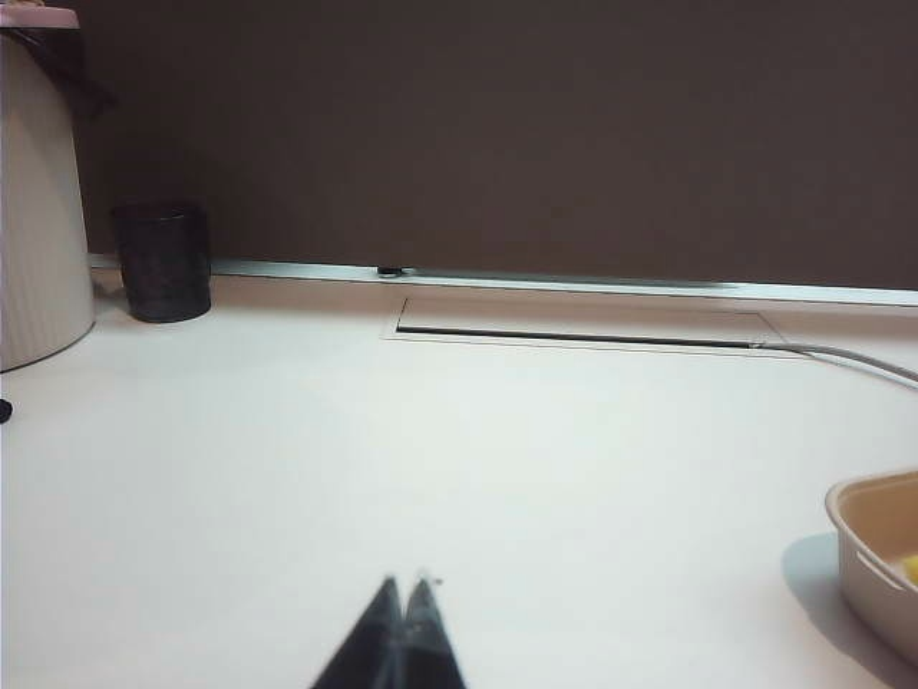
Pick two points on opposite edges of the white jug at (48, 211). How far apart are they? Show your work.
True span ≈ 21.5 cm
Edges: (48, 78), (48, 356)
Apparent span = 356 - 78 = 278 px
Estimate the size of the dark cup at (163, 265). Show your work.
True span ≈ 11.3 cm
Edges: (159, 203), (167, 321)
Apparent span = √((167 - 159)² + (321 - 203)²) = 118 px
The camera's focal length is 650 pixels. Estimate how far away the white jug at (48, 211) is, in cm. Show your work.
Distance = focal length · true span / apparent span = 650 · 21.5 / 278 = 50.3 cm
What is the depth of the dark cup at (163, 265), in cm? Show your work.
Distance = focal length · true span / apparent span = 650 · 11.3 / 118 = 62.2 cm
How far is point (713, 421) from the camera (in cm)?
48.7
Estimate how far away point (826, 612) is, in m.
0.32
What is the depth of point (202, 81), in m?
0.64
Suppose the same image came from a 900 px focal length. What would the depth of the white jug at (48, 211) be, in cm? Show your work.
Distance = focal length · true span / apparent span = 900 · 21.5 / 278 = 69.6 cm
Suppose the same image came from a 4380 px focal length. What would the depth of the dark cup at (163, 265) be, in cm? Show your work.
Distance = focal length · true span / apparent span = 4380 · 11.3 / 118 = 419.4 cm
